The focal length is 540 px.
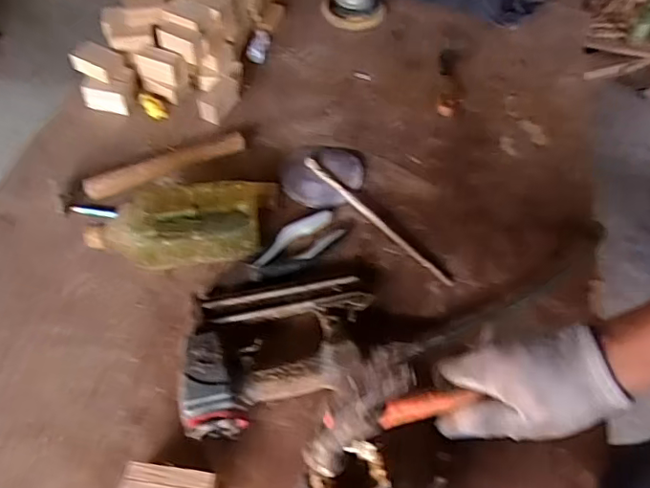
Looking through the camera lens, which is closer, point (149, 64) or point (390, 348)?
point (390, 348)

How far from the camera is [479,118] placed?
0.858 meters

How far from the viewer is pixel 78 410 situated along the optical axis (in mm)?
580

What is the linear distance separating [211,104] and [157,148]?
0.348ft

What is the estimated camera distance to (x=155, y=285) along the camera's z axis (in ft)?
2.163

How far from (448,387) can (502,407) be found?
0.043 m

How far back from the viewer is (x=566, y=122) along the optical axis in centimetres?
85.8

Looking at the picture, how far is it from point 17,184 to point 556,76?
86.0cm

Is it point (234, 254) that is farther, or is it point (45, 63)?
point (45, 63)

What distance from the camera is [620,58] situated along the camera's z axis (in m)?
2.022

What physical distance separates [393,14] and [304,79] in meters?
0.225

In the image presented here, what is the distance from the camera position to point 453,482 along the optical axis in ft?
1.804

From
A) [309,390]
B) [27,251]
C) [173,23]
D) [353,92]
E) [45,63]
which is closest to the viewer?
[309,390]

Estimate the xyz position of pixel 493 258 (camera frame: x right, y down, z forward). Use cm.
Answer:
(22.1, 1.9, 72.0)

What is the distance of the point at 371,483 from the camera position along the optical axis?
476mm

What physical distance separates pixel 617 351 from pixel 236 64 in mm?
702

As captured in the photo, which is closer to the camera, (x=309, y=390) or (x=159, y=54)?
(x=309, y=390)

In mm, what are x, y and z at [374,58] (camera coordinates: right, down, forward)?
(84, -317, 933)

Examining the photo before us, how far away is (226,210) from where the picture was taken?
729mm

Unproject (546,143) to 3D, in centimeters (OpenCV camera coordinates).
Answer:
(33.6, -15.4, 84.0)

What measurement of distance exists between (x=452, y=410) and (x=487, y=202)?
411mm

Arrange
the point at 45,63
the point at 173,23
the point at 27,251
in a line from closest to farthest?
the point at 27,251 → the point at 173,23 → the point at 45,63

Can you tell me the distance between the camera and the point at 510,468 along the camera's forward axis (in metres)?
0.565
